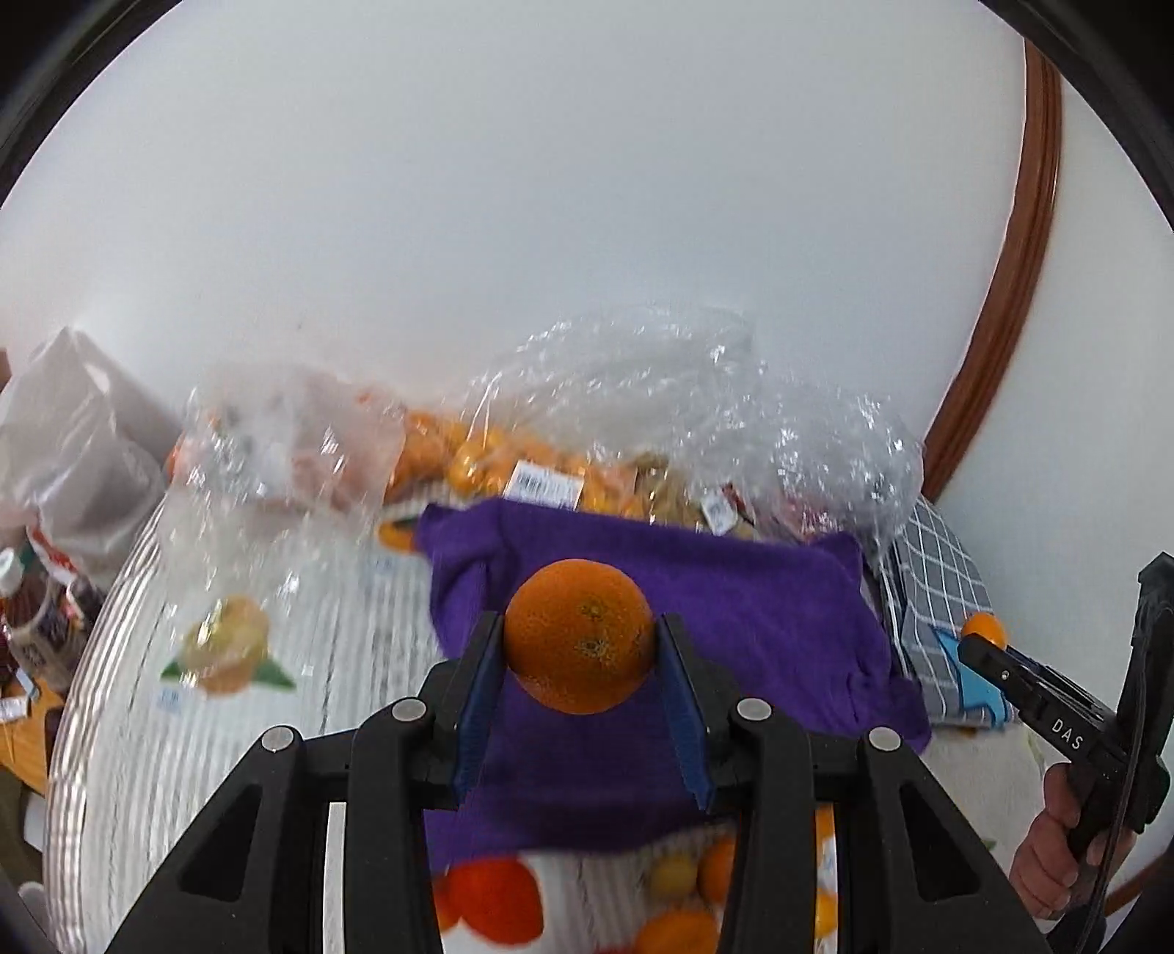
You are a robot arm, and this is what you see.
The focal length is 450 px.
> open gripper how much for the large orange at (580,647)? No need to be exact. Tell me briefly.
In reality, the large orange at (580,647) is 4 cm wide.
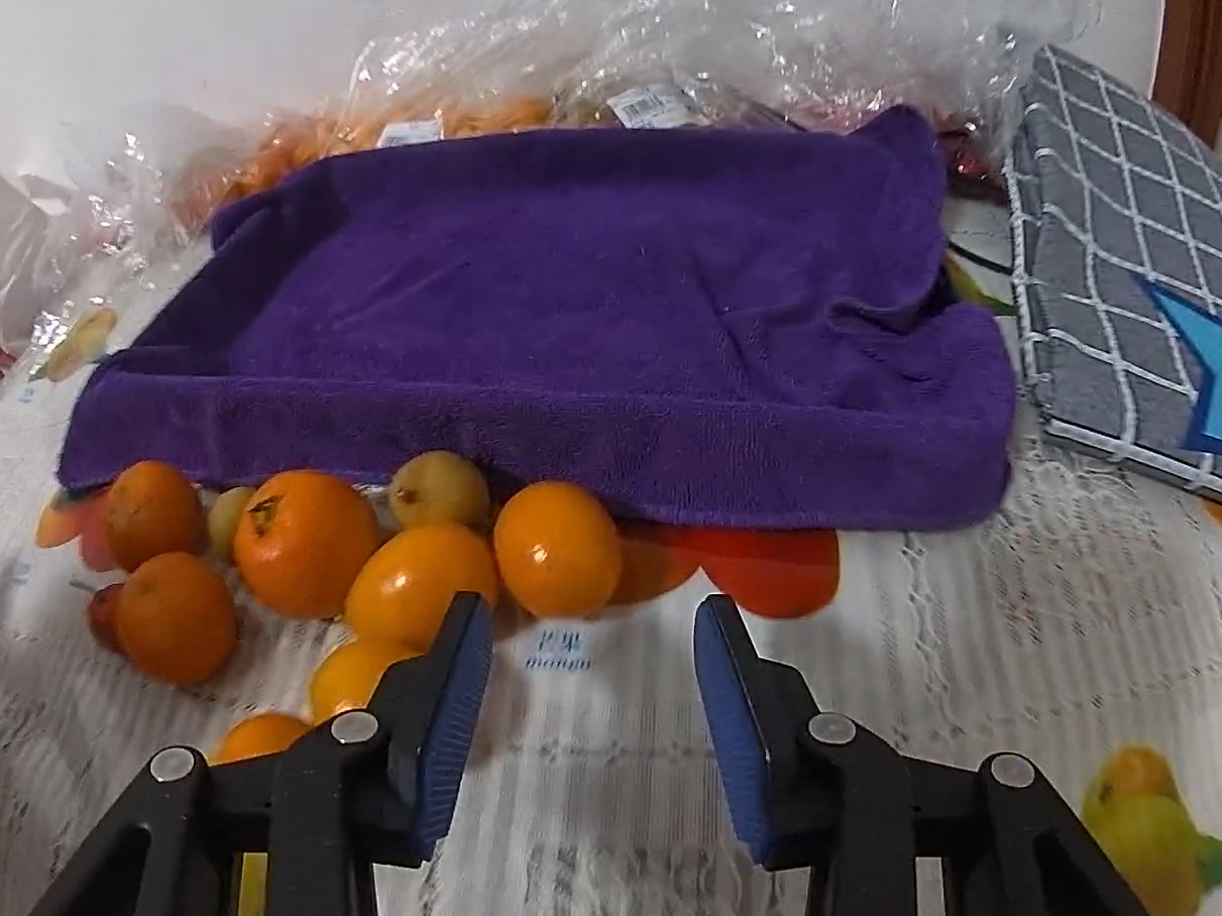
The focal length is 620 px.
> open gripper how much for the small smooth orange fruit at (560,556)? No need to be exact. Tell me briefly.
In reality, the small smooth orange fruit at (560,556) is 3 cm wide.
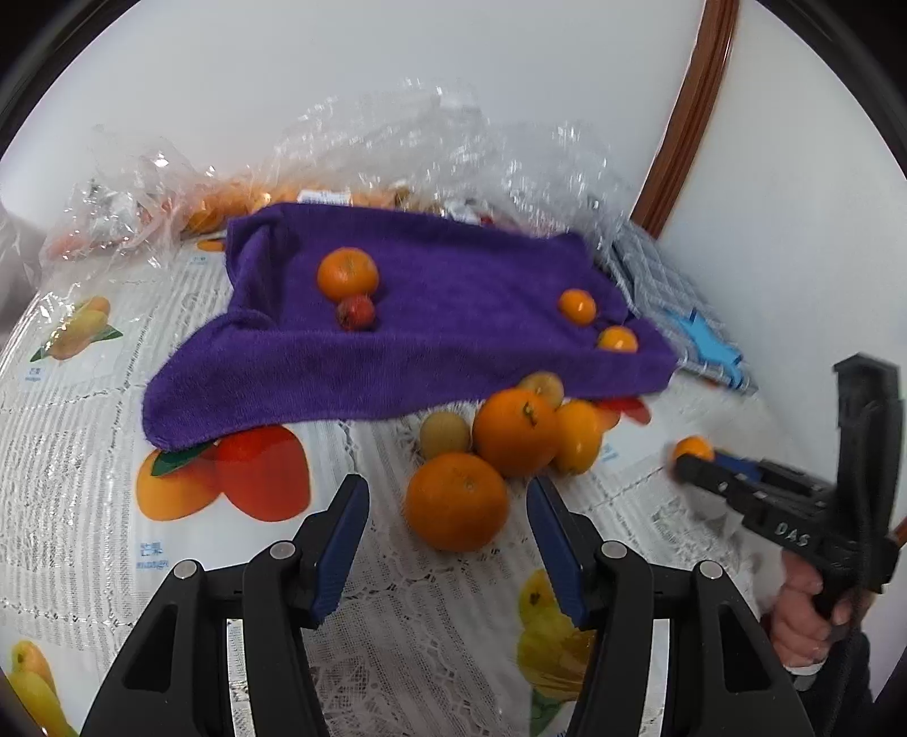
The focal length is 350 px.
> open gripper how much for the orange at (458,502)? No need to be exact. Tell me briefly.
In reality, the orange at (458,502) is 4 cm wide.
